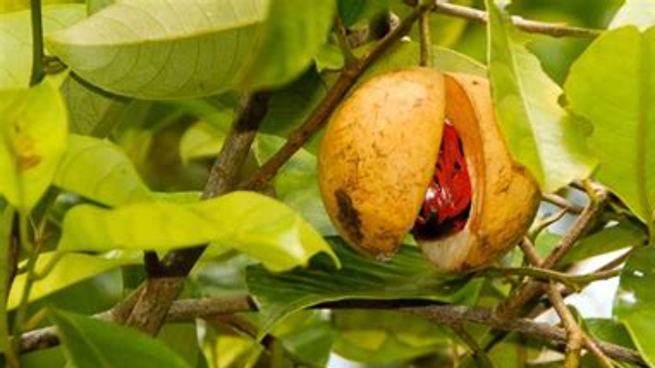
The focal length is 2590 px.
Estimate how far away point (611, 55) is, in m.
0.780
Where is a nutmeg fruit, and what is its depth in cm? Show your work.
Location: (425, 171)
Opposite edges: (334, 114), (525, 231)
Span in the image = √((525 − 334)² + (231 − 114)²) = 224 px
True span ≈ 6.8 cm
Depth = focal length × true span / span in the image = 2590 × 6.8 / 224 = 78.6 cm
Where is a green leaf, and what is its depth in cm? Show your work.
Location: (198, 227)
Opposite edges: (64, 224), (318, 234)
Span in the image = √((318 − 64)² + (234 − 224)²) = 254 px
True span ≈ 7.1 cm
Depth = focal length × true span / span in the image = 2590 × 7.1 / 254 = 72.4 cm
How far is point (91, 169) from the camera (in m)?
0.753
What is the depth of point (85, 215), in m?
0.738
